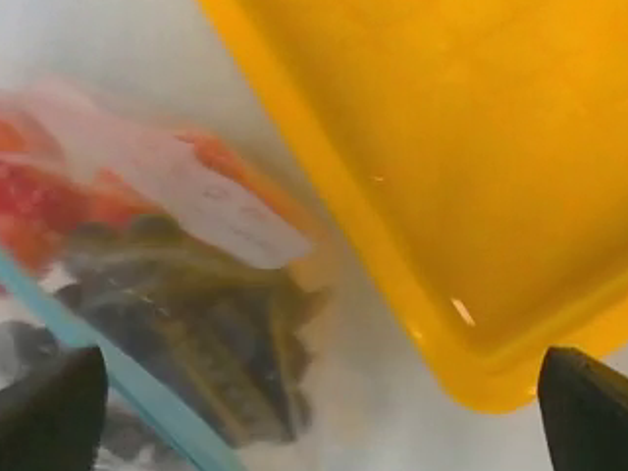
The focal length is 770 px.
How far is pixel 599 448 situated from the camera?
0.403 feet

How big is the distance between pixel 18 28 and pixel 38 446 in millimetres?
317

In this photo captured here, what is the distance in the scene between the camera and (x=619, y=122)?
1.054 ft

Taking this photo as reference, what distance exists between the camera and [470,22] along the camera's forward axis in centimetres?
33.9

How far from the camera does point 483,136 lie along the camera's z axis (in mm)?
330

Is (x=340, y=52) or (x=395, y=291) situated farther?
(x=340, y=52)

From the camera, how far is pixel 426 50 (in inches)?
13.40

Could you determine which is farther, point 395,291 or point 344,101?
point 344,101

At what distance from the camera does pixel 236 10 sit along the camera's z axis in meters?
0.296

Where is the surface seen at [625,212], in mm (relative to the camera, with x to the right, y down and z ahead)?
(127, -10, 314)

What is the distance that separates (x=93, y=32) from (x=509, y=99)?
193 mm

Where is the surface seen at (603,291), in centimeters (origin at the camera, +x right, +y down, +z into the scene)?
(11.4, 2.1, 30.1)

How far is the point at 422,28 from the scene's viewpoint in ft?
1.123

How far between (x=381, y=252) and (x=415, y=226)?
60 millimetres

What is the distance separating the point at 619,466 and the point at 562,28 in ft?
0.841

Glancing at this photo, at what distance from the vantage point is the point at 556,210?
31.9 cm

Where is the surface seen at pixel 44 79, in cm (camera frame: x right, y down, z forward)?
(-12.4, -7.4, 37.0)

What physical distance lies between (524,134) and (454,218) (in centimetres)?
4.6

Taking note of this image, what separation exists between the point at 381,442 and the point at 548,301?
89mm

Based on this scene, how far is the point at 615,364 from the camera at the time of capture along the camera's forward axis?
0.305 metres

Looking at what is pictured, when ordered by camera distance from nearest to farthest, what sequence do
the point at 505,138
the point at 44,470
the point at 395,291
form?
1. the point at 44,470
2. the point at 395,291
3. the point at 505,138

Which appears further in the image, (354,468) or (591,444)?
(354,468)

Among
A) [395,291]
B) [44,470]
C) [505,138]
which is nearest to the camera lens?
[44,470]
